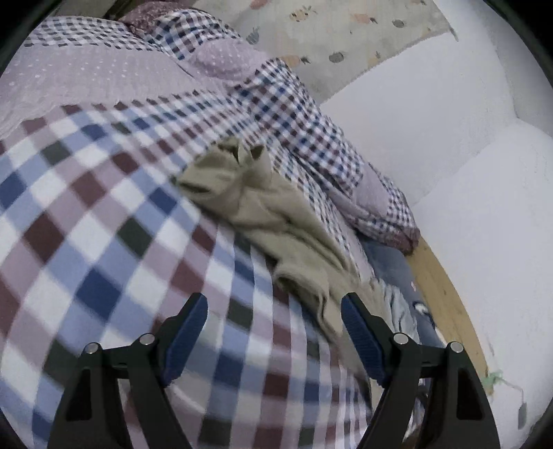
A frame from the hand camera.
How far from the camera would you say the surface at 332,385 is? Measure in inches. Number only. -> 7.7
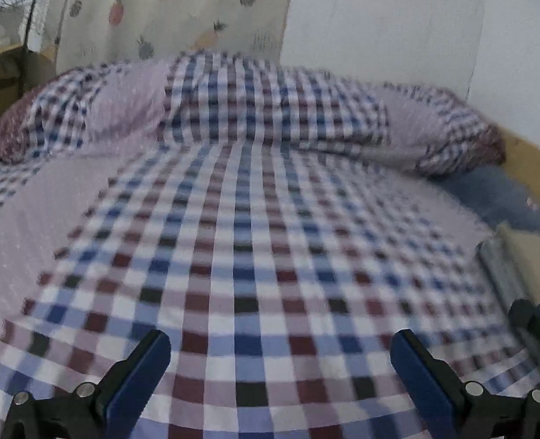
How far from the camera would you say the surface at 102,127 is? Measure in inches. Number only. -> 22.4
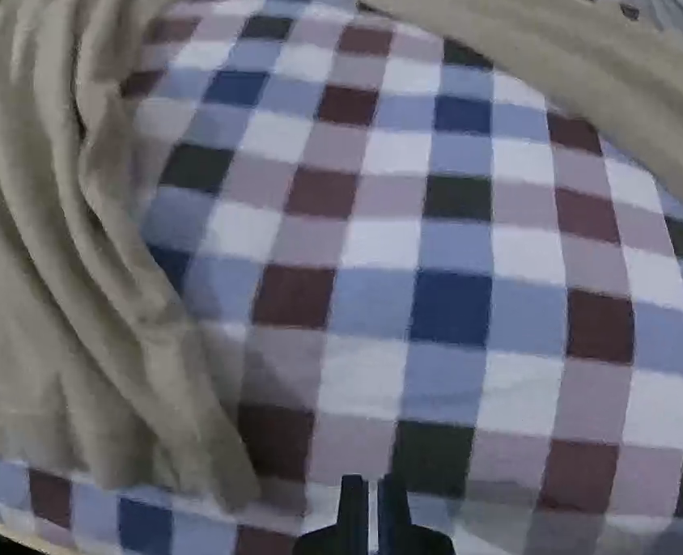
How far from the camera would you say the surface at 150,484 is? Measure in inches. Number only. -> 6.0
